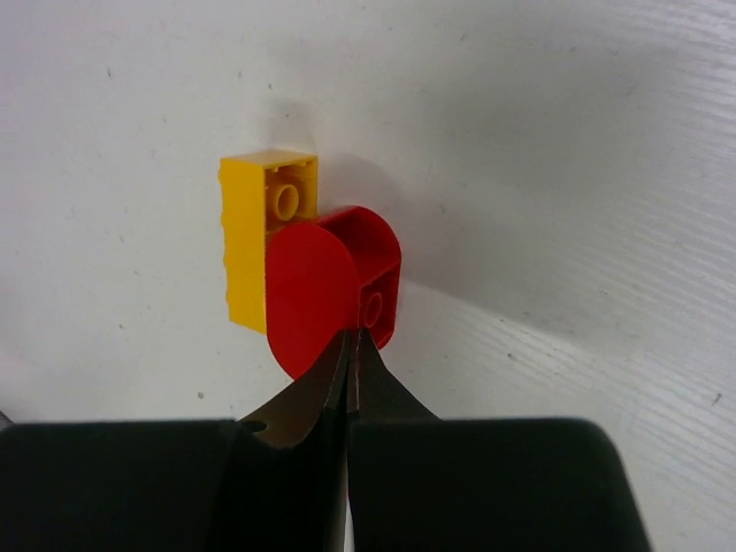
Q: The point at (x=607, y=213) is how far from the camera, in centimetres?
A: Approx. 13.1 centimetres.
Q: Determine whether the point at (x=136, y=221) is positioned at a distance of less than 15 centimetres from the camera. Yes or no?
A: No.
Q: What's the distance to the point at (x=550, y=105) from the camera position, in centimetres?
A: Approx. 12.9 centimetres.
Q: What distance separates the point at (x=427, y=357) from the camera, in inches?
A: Approx. 7.0 inches.
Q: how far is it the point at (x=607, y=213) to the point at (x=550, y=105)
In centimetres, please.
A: Approx. 3.5 centimetres.
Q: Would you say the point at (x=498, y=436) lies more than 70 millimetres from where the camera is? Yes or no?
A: No.
